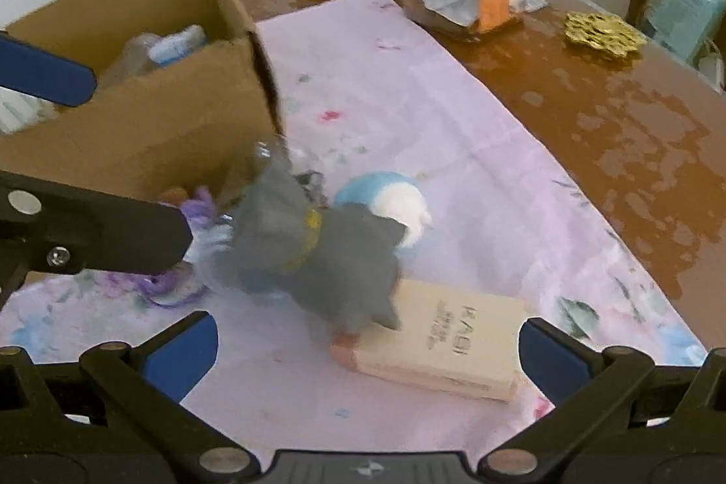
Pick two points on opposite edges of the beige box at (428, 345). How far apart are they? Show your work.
True size: about 4.5 cm
Edge pixels: (421, 387), (440, 284)
Apparent size = sqrt((440 - 421)^2 + (387 - 284)^2) = 105 px
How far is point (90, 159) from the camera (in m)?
0.219
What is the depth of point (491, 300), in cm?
20.2
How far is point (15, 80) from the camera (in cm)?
13.5
